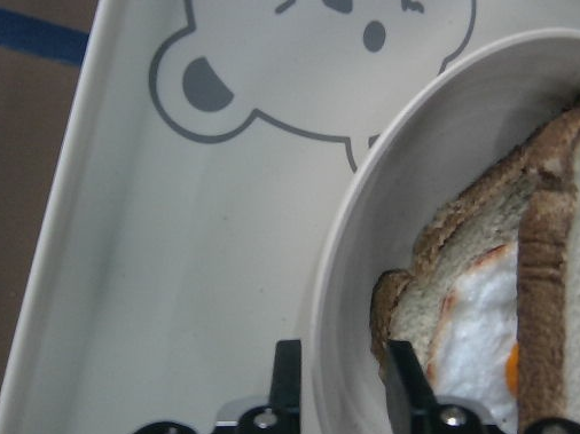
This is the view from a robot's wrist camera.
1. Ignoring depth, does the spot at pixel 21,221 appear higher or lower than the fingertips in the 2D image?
higher
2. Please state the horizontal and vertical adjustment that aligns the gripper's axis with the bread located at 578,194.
3.2 inches right / 2.0 inches up
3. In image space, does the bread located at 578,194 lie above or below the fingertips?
above
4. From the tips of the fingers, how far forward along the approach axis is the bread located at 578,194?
1.1 inches
